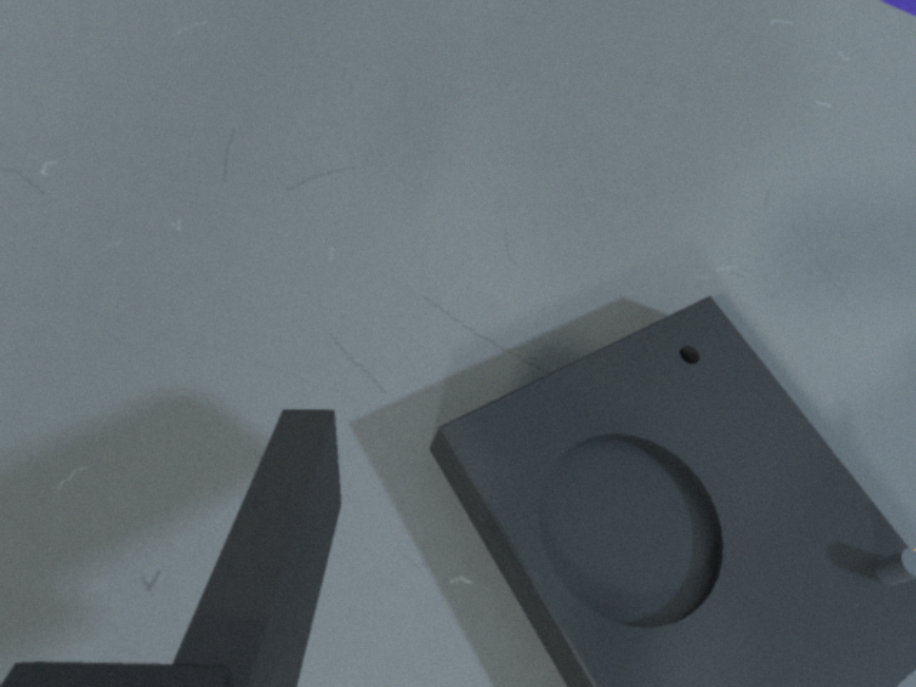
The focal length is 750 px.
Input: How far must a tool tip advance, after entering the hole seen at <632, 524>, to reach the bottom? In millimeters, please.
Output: 4mm
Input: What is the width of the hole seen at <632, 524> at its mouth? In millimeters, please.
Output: 40mm
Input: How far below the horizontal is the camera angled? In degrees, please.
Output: 59°
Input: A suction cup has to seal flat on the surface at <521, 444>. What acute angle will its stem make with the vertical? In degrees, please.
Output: 0°
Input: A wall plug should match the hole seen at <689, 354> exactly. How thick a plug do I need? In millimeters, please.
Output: 5mm
